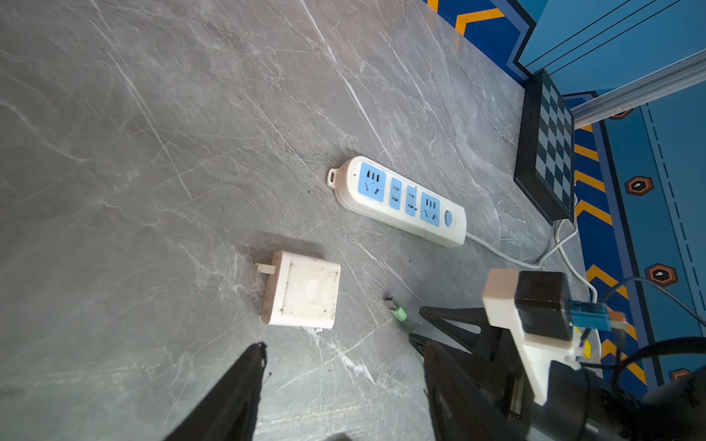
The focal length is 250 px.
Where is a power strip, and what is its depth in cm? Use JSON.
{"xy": [371, 190], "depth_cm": 26.0}
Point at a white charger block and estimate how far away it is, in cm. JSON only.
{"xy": [302, 280], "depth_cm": 20.3}
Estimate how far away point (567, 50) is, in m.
0.54
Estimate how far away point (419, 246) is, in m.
0.32
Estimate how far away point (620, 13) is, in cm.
46.8
